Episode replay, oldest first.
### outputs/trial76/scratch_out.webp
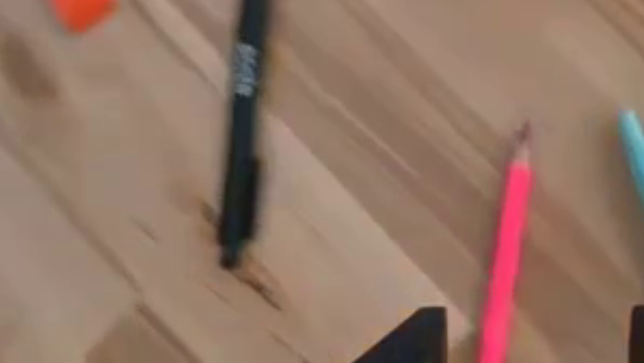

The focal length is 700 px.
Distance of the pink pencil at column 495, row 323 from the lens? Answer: 9.3 inches
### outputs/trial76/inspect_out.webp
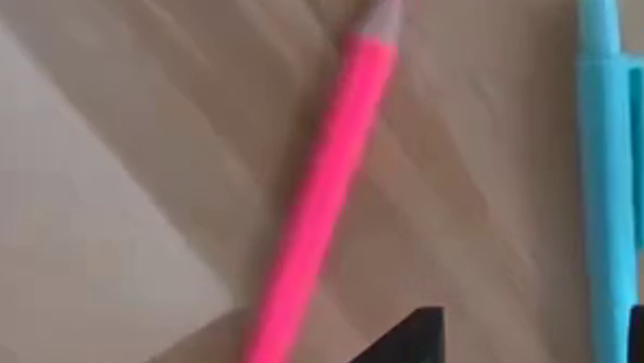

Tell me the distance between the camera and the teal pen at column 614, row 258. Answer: 5.0 inches
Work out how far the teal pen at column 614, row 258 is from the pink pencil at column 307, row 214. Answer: 2.3 inches
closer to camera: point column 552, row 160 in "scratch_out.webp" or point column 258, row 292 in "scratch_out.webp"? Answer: Point column 552, row 160 in "scratch_out.webp"
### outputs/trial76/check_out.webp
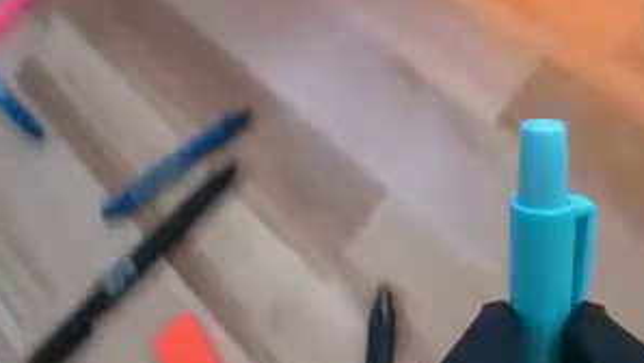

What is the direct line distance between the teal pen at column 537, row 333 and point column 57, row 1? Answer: 15.2 inches
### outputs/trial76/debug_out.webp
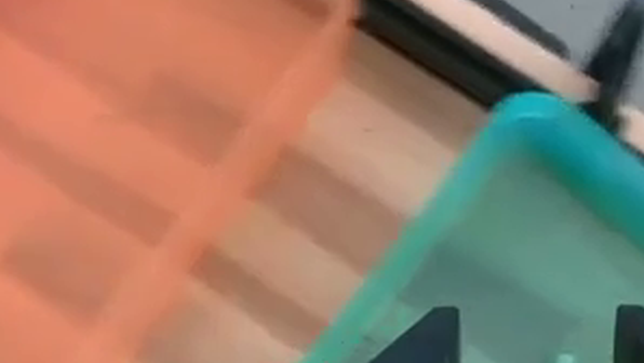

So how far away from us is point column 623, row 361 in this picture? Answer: 3.7 inches
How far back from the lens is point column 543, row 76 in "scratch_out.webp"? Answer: 9.1 inches
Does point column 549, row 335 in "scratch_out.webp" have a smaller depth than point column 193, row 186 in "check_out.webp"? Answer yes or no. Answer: Yes
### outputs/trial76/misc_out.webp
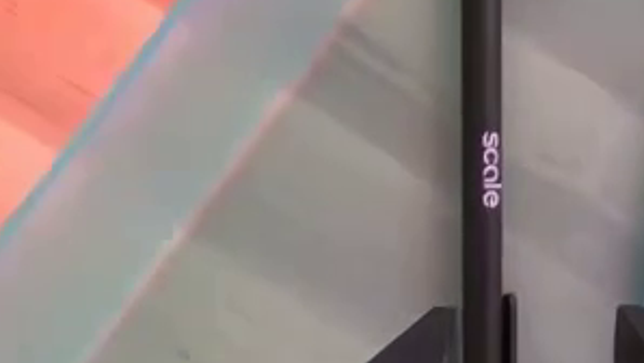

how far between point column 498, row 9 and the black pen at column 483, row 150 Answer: 1.4 inches
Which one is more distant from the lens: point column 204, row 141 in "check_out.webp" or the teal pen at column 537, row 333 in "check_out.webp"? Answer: Point column 204, row 141 in "check_out.webp"
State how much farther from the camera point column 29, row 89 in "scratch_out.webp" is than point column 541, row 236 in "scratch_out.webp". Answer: 3.6 inches
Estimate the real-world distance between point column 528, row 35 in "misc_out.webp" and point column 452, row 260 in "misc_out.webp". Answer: 2.4 inches
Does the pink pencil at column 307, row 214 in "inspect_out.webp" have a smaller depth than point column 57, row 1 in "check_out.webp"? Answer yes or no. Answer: Yes
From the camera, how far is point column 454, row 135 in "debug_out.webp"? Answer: 13.2 inches
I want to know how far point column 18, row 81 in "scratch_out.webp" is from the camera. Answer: 12.8 inches
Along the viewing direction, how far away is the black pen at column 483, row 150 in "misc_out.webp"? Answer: 6.7 inches
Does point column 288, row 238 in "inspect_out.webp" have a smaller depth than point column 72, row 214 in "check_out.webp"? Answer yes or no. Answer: Yes
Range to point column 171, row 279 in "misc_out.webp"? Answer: 7.4 inches
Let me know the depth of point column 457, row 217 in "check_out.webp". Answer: 9.9 inches
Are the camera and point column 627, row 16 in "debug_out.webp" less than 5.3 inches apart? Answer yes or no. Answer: No
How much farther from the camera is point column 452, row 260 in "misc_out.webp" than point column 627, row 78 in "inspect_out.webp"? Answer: 2.3 inches
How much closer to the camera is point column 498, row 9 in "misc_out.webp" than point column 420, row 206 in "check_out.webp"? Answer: 3.5 inches
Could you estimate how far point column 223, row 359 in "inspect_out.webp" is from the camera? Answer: 5.8 inches
